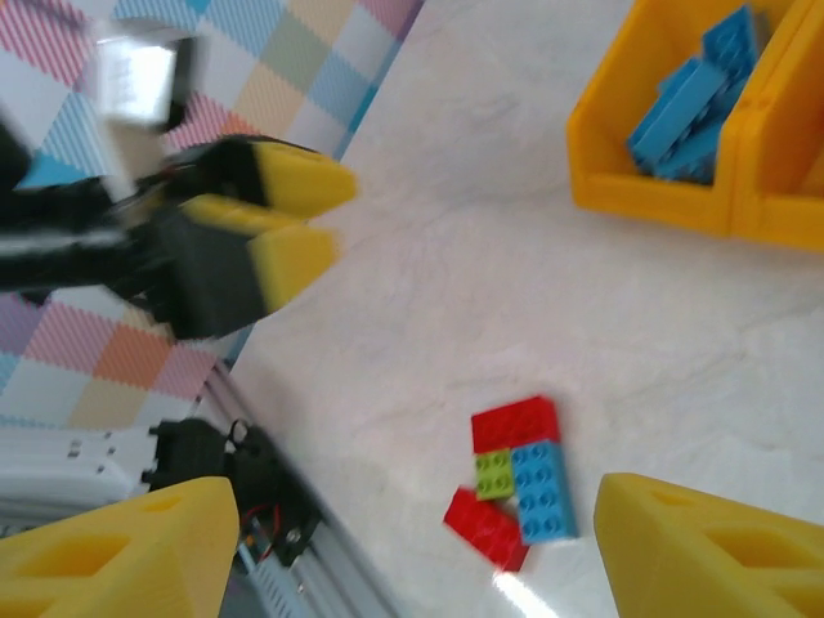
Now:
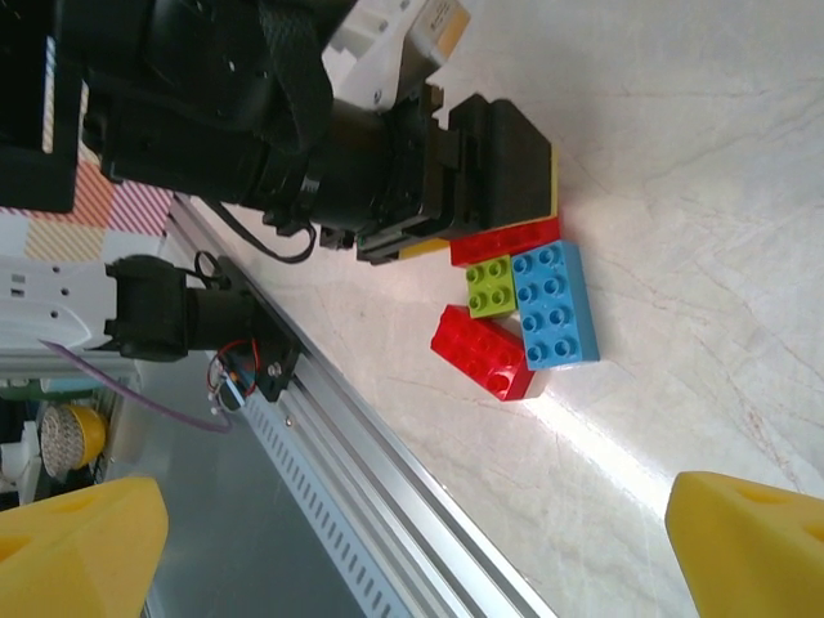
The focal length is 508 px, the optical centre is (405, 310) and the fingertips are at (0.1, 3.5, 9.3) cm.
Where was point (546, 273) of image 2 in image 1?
[537, 464]
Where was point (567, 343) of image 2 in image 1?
[553, 520]
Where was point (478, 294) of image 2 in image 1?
[484, 479]
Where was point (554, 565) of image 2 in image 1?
out of view
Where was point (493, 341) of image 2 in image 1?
[495, 520]
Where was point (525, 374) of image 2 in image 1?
[521, 548]
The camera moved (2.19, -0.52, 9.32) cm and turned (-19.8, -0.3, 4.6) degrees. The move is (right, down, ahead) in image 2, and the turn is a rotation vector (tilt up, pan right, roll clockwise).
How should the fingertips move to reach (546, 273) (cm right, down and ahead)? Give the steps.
In image 1: (537, 464)
Lens distortion: small
Without the rotation = (537, 464) rotated by (19.8, 0.3, -4.6) degrees = (539, 274)
Parallax in x = 539 − 546 = -7 px, too small to triangulate
Estimated depth ≈ 26.6 cm
Right of the camera = (x − centre x) × depth / focal length = (546 − 405) × 26.6 / 508 = 7.4 cm
Down from the camera = (y − centre y) × depth / focal length = (273 − 310) × 26.6 / 508 = -1.9 cm
Offset = (right, down, depth) − fingertips = (7.4, -1.9, 26.6) − (0.1, 3.5, 9.3) = (7.3, -5.4, 17.3) cm
Would closing now pinch that exact spot? no
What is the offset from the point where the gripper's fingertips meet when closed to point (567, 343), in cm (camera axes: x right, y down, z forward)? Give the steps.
In image 1: (553, 520)
Lens distortion: small, but the parallax is too slight for a reliable depth
Estimated depth ≈ 25.0 cm
Right of the camera = (x − centre x) × depth / focal length = (567 − 405) × 25.0 / 508 = 8.0 cm
Down from the camera = (y − centre y) × depth / focal length = (343 − 310) × 25.0 / 508 = 1.6 cm
Offset = (right, down, depth) − fingertips = (8.0, 1.6, 25.0) − (0.1, 3.5, 9.3) = (7.9, -1.9, 15.7) cm
Would closing now pinch that exact spot? no
